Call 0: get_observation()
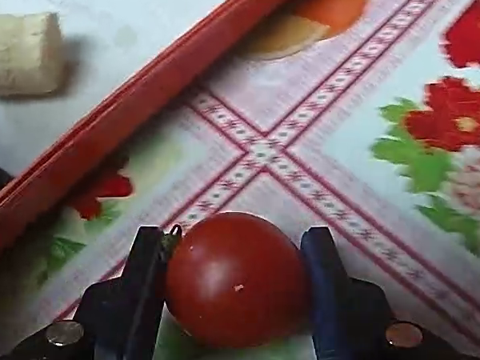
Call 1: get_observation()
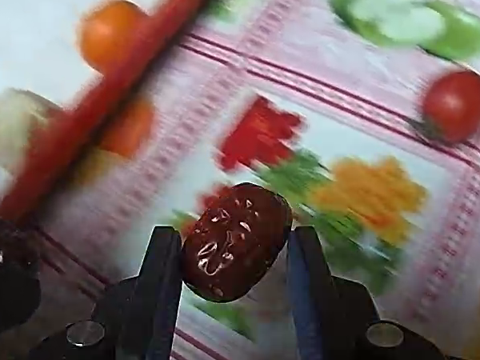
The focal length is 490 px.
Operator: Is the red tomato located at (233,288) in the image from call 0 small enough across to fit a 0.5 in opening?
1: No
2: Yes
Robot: 1: No
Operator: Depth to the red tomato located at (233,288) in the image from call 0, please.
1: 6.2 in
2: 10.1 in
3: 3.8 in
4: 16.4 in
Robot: 3: 3.8 in
